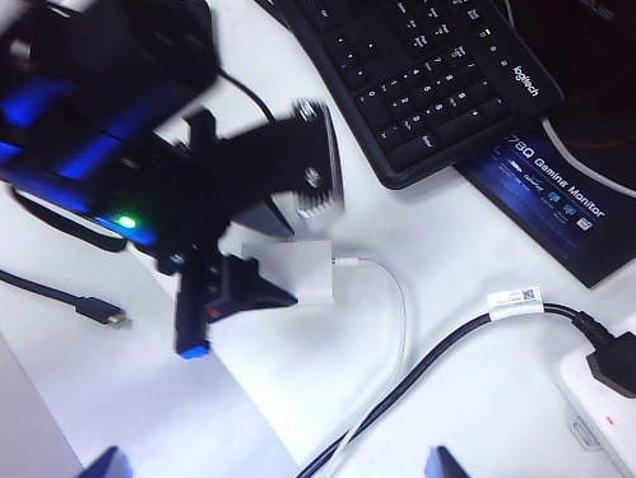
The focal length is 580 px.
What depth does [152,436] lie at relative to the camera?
0.463m

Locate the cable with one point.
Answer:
(403, 316)

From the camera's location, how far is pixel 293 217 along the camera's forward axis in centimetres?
46.6

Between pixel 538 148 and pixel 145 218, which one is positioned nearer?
pixel 145 218

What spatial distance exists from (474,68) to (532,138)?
0.236 ft

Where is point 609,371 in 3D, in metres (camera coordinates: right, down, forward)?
(0.179, 0.081, 0.355)

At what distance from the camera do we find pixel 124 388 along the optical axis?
18.81 inches

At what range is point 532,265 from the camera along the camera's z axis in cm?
43.0

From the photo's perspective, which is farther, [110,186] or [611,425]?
[611,425]

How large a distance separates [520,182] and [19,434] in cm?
44.4

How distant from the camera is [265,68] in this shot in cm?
52.1

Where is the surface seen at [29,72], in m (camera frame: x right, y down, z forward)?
(-0.107, -0.062, 0.218)

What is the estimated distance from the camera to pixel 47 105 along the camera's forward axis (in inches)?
8.93

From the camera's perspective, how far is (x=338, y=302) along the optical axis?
0.437m

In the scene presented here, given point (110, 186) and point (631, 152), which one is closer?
point (110, 186)

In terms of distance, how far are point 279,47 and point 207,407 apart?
31.8cm

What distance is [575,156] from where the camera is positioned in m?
0.446

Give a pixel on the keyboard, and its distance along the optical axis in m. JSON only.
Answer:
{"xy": [413, 37], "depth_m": 0.468}

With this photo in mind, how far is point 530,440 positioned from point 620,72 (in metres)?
0.263
